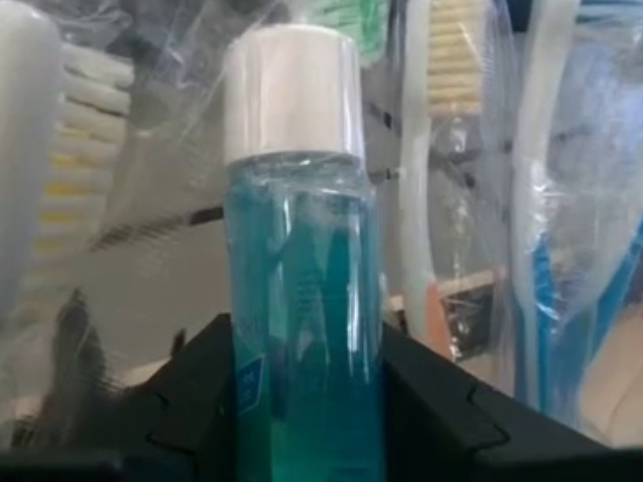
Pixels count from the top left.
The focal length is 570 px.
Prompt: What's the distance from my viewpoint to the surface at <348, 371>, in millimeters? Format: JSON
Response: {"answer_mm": 81}

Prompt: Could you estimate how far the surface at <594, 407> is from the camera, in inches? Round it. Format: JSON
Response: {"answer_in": 9}

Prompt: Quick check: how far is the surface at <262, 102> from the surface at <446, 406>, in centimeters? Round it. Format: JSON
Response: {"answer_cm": 5}

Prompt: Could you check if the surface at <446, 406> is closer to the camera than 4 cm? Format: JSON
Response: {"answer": false}

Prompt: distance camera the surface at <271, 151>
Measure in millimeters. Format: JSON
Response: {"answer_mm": 85}

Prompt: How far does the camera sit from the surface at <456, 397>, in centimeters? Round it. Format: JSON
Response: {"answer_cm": 7}

